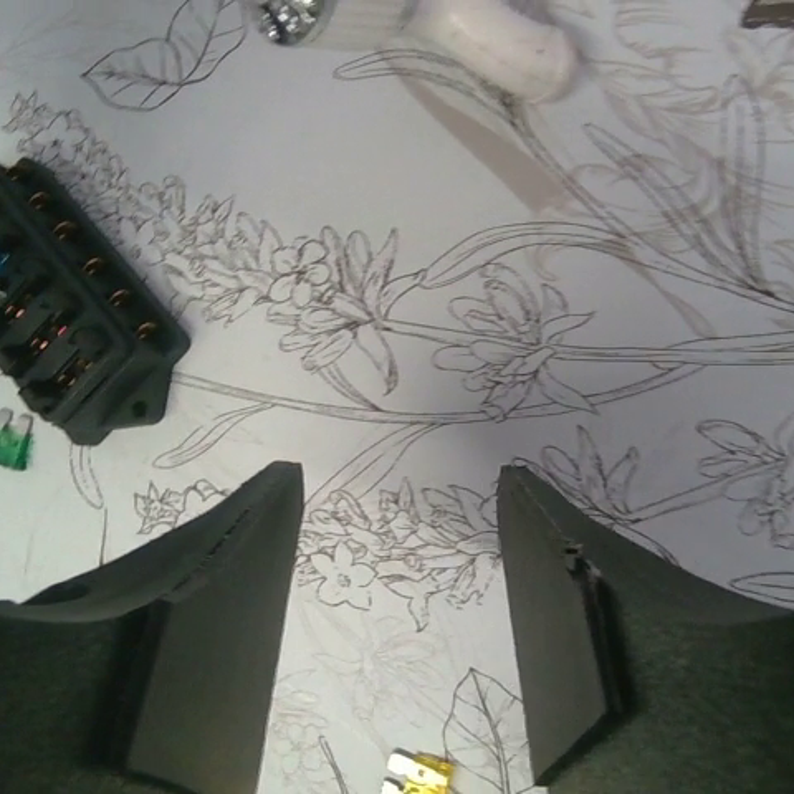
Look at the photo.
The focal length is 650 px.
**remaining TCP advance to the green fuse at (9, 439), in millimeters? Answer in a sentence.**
The forward offset of the green fuse at (9, 439) from the gripper's fingertips along the tool axis is 54 mm.

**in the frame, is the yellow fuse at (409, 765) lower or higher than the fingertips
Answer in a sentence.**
In the frame, the yellow fuse at (409, 765) appears lower than the fingertips.

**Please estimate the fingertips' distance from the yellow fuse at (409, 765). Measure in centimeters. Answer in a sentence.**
Measured at the fingertips, my distance to the yellow fuse at (409, 765) is 10.0 cm.

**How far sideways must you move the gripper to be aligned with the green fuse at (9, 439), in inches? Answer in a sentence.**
To line the gripper up with the green fuse at (9, 439), it needs to move 5.3 in left.

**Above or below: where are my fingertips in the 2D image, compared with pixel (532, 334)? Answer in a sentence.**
The fingertips appear below pixel (532, 334) in the 2D image.

